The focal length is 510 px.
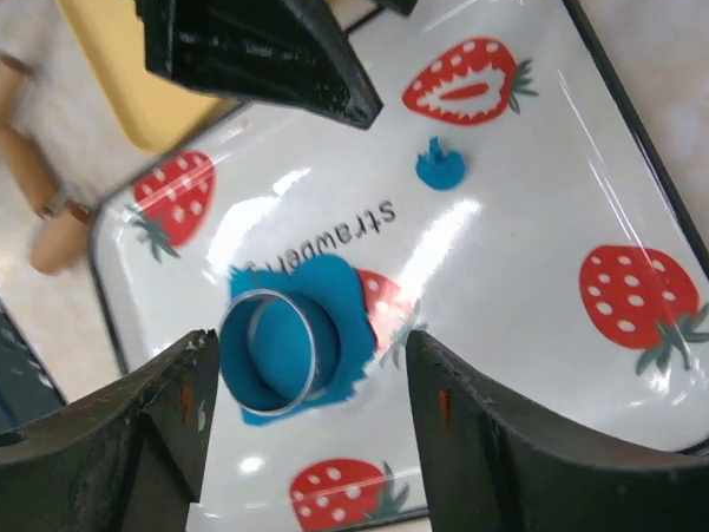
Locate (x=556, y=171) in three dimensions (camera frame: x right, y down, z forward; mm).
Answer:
(100, -47, 261)

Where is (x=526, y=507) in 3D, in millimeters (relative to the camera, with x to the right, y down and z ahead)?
(21, 29, 62)

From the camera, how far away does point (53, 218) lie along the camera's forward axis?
38.1 centimetres

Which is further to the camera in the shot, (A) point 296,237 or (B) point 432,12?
(A) point 296,237

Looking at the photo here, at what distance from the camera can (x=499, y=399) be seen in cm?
9.5

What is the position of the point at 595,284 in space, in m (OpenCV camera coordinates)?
(0.116, 0.009, 0.253)

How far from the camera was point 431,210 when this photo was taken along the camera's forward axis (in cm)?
28.5

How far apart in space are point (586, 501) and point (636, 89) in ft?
0.826

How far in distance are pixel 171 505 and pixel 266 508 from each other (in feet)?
0.829

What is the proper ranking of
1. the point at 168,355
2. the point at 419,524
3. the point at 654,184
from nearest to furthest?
the point at 168,355 → the point at 654,184 → the point at 419,524

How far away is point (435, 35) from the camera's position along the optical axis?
0.284 m

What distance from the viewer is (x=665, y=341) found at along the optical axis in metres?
0.241

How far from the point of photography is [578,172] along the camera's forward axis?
25.6 cm

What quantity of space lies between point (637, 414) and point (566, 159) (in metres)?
0.126

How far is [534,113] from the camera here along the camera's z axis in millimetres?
264

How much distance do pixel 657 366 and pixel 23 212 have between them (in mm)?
483

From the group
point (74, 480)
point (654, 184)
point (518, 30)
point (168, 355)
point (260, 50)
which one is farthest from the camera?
point (518, 30)

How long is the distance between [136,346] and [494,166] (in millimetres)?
282

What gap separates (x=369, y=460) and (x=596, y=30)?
0.845 ft

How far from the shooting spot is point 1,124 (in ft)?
1.380

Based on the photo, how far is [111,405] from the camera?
8.6 cm

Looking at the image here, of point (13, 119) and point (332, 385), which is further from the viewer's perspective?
point (13, 119)

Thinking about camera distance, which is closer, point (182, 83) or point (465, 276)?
point (182, 83)
